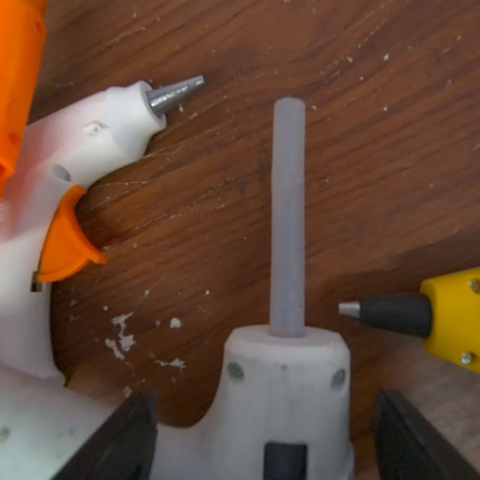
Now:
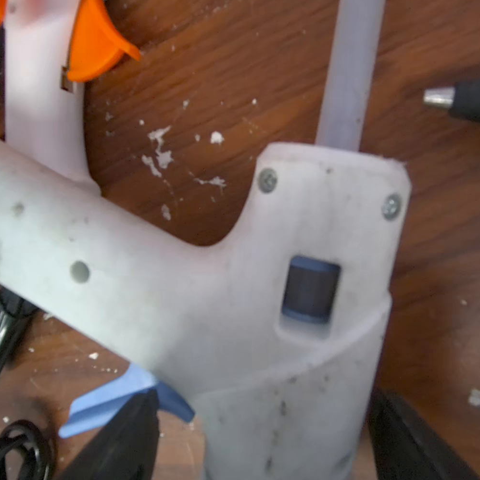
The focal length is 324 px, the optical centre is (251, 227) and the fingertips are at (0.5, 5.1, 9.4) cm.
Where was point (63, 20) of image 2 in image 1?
[37, 234]
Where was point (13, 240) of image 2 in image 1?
out of view
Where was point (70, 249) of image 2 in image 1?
[57, 466]
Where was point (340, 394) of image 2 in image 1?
out of view
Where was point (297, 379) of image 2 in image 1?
out of view
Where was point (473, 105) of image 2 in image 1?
[375, 316]
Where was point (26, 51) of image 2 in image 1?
[2, 264]
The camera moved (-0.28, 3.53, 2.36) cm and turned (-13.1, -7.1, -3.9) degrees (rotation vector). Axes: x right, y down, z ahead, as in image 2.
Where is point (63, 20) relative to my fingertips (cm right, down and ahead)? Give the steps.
In image 1: (37, 234)
Lens distortion: small, but non-square pixels can throw off triangulation
Estimated depth: about 12.3 cm
Right of the camera: about -7.2 cm
Down from the camera: about -7.4 cm
Offset = (right, down, depth) - fingertips = (-7.2, -7.4, 12.3) - (0.5, 5.1, 9.4) = (-7.7, -12.5, 2.9) cm
Between the fingers? no
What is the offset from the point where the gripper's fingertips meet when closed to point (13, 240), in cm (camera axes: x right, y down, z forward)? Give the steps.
In image 1: out of view, so can't triangulate
Estimated depth: about 9.1 cm
Right of the camera = (x - centre x) * depth / focal length = (13 - 251) * 9.1 / 324 = -6.7 cm
Down from the camera = (y - centre y) * depth / focal length = (240 - 227) * 9.1 / 324 = 0.4 cm
Offset = (right, down, depth) - fingertips = (-6.7, 0.4, 9.1) - (0.5, 5.1, 9.4) = (-7.2, -4.7, -0.3) cm
Between the fingers? no
